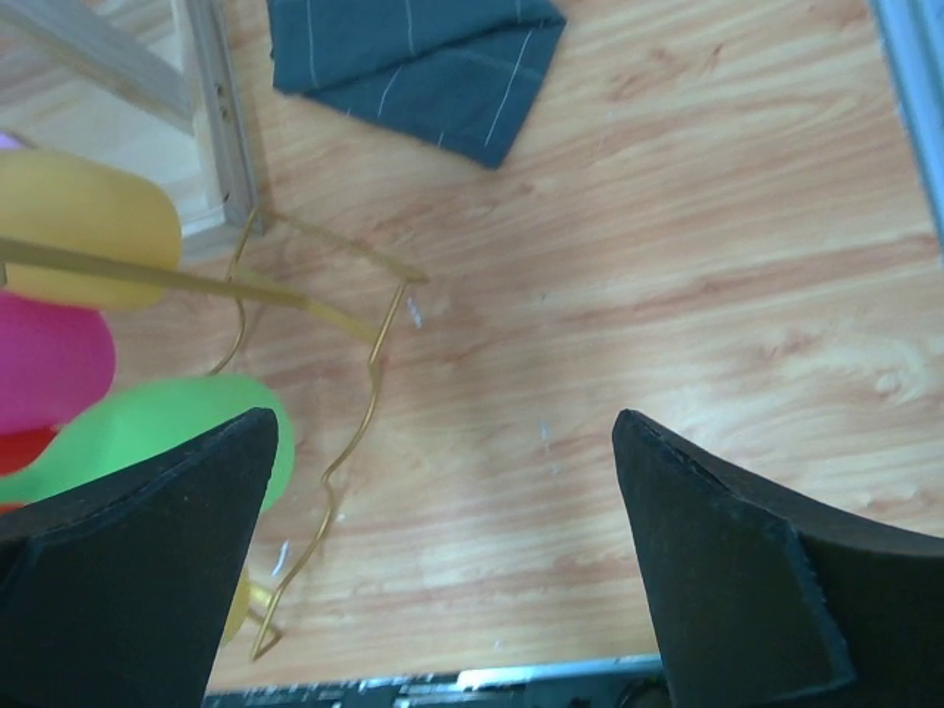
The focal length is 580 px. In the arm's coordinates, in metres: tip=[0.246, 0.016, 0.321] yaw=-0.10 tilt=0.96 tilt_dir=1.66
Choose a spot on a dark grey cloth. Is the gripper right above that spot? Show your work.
Dark grey cloth: pixel (447, 73)
Going straight down, the gripper lands at: (564, 400)
Offset right in the image ≈ -0.084 m
Offset up in the image ≈ 0.258 m
Image right, in the arm's axes = (cos(yaw), sin(yaw)) = (cos(-0.10), sin(-0.10)) = (0.995, -0.100)
Image up, in the arm's axes = (-sin(yaw), cos(yaw)) = (0.100, 0.995)
Move = offset right × image right + offset up × image up = -0.084 × (0.995, -0.100) + 0.258 × (0.100, 0.995) = (-0.058, 0.265) m
Goal = tip + move = (0.246, 0.016) + (-0.058, 0.265) = (0.188, 0.281) m
Distance to move = √((-0.058)² + 0.265²) = 0.271 m
Lined up (within 0.02 m)? 0.271 ≥ 0.02, so no
